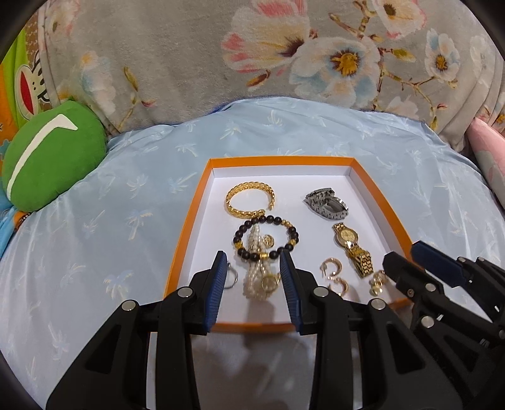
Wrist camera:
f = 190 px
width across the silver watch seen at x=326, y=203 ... 29 millimeters.
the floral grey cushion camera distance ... 300 millimeters.
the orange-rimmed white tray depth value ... 175 millimeters.
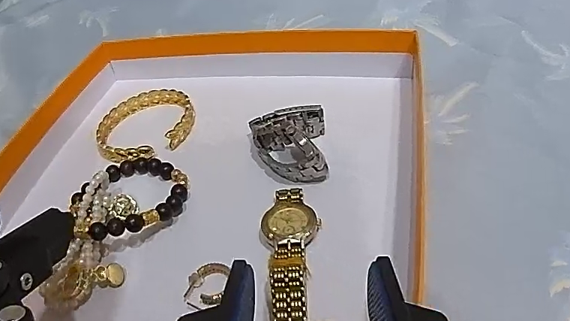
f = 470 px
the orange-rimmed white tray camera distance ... 189 millimeters.
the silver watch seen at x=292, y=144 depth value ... 216 millimeters.
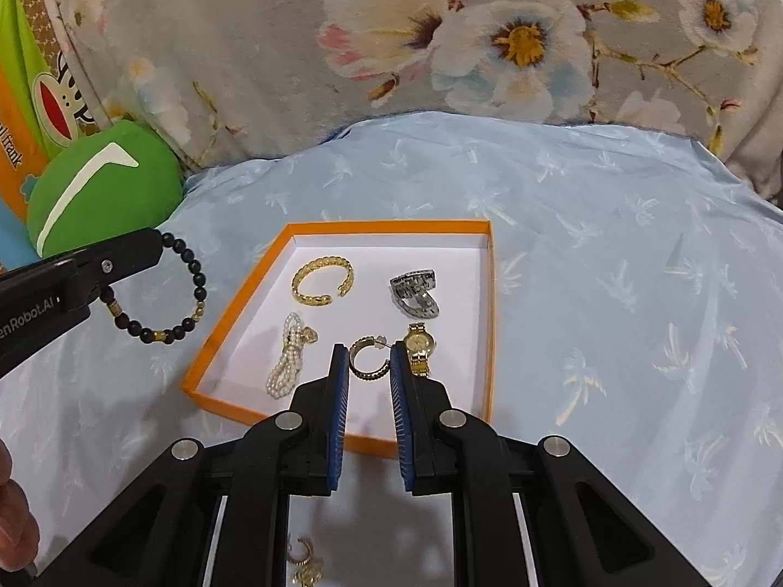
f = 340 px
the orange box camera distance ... 272 millimeters.
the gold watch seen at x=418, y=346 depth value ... 234 millimeters.
